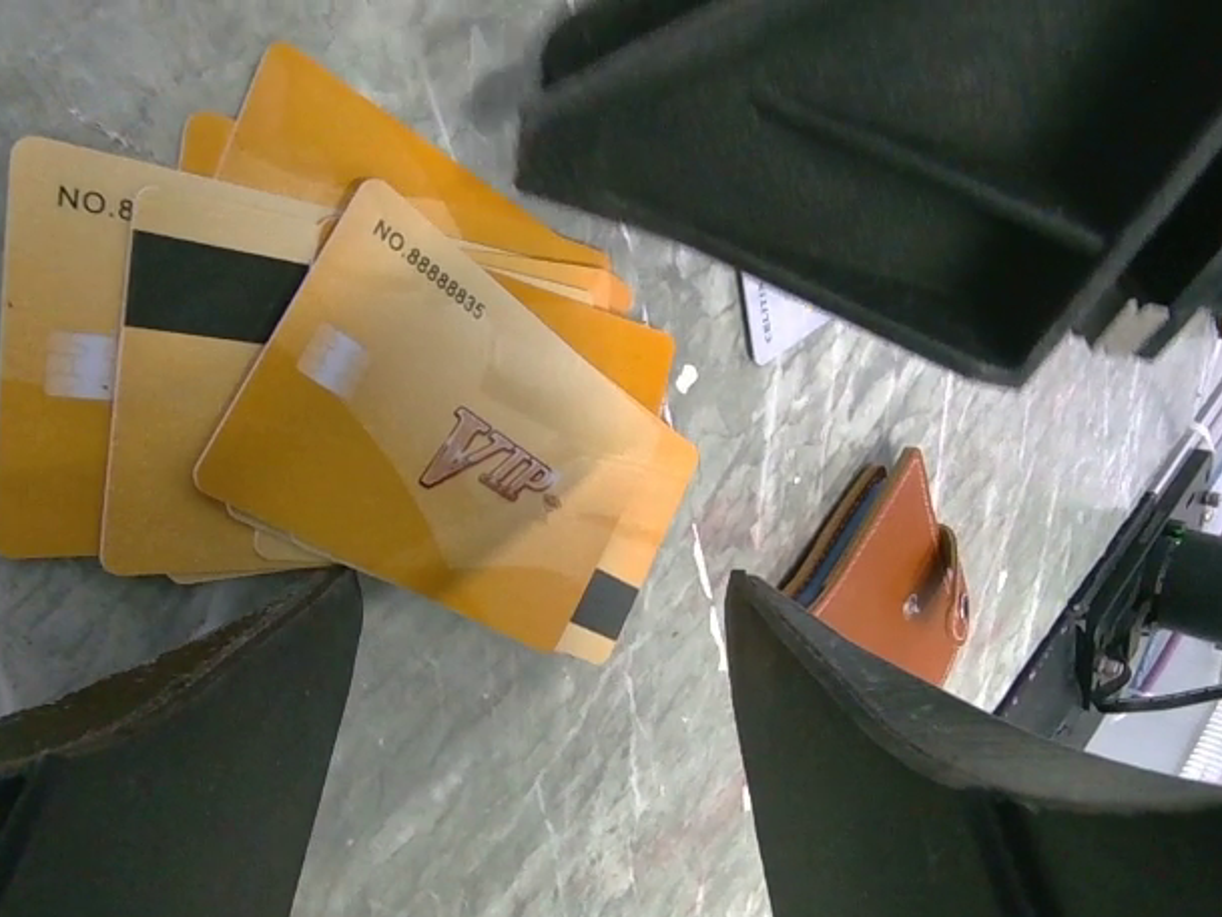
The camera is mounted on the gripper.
On screen, is the orange-gold VIP credit card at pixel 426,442 positioned down or up compared with the card holder at pixel 875,580?
Answer:
Up
in this photo, which way does the card holder at pixel 875,580 have to slide to end up at the orange-gold VIP credit card: right or left?
Answer:
Left
Is the orange-gold VIP credit card too wide for the jaws at an opening of 30 millimeters?
Answer:
Yes
To get the card holder at pixel 875,580 over to the orange-gold VIP credit card, would it have to move closer to the camera or farther from the camera?
Answer:
Closer
